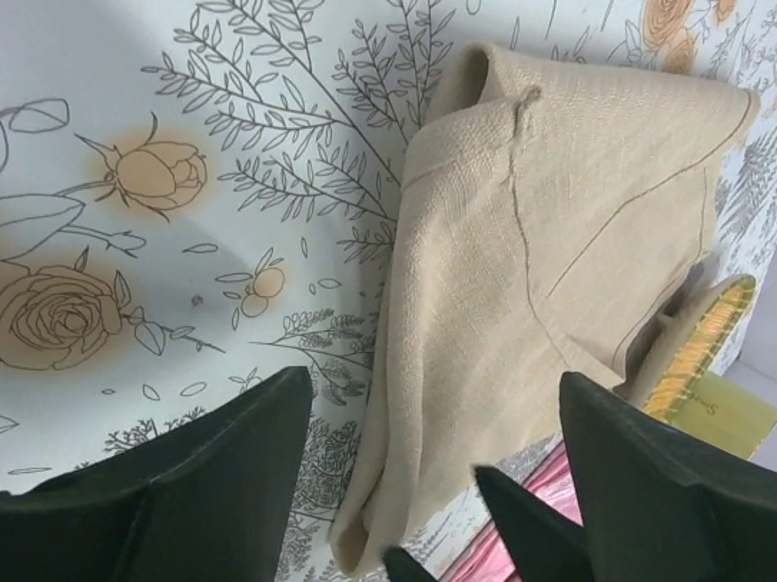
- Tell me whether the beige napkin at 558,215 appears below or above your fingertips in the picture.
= above
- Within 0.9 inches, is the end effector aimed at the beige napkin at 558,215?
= no
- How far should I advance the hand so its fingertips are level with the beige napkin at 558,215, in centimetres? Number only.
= 8.8
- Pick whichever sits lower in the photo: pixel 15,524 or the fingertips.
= pixel 15,524
